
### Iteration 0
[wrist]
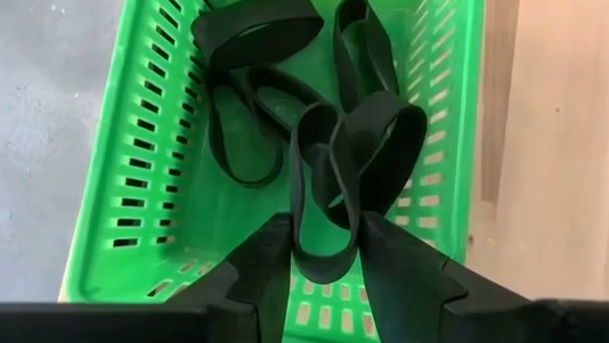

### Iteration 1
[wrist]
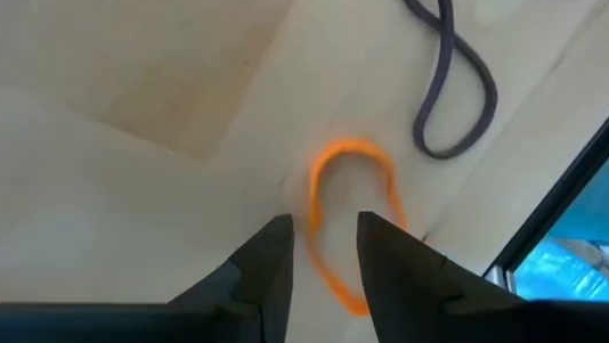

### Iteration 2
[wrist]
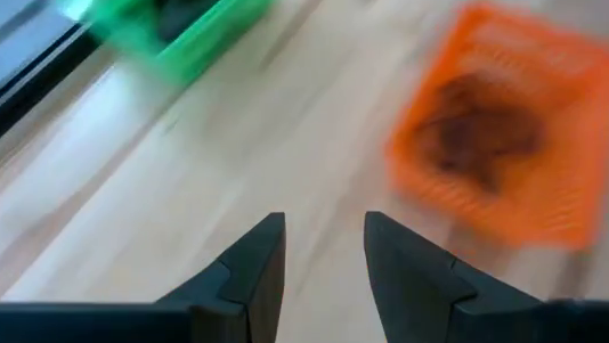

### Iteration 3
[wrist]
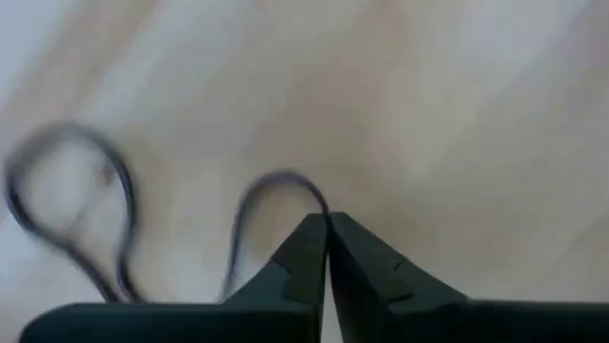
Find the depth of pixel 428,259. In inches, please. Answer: Roughly 4.4 in.
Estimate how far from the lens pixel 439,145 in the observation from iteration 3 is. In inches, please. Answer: Roughly 4.1 in.
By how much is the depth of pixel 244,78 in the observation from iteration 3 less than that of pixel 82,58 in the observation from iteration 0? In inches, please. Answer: 40.0 in.
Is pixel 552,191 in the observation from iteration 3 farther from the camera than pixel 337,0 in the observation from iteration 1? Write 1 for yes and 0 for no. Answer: 1
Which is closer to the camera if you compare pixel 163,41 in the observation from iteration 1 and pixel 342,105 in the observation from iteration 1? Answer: Pixel 163,41 in the observation from iteration 1.
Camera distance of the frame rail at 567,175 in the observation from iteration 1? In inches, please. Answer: Roughly 6.2 in.
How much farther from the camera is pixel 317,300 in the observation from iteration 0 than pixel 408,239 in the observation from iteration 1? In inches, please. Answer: 1.7 in.
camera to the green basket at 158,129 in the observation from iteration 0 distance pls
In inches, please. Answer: Roughly 5.3 in.
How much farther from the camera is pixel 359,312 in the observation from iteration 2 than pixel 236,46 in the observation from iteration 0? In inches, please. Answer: 3.2 in.
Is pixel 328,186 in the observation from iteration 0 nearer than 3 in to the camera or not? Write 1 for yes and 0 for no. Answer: 0
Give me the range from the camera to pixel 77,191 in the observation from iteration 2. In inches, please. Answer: Roughly 10.1 in.
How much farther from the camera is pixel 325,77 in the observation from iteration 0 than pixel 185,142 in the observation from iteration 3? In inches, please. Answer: 2.3 in.
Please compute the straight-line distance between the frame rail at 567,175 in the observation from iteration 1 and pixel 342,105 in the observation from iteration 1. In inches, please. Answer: Roughly 4.7 in.
